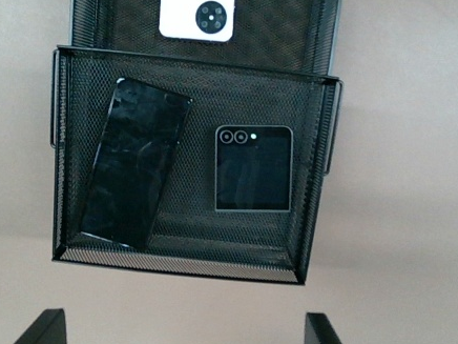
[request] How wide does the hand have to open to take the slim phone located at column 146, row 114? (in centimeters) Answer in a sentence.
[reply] The slim phone located at column 146, row 114 has a width of 7.0 cm.
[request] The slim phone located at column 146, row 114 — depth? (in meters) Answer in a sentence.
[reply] The z-distance from the camera to the slim phone located at column 146, row 114 is 0.377 m.
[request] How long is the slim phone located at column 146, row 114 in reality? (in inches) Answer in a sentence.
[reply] At its longest, the slim phone located at column 146, row 114 measures roughly 6.3 in.
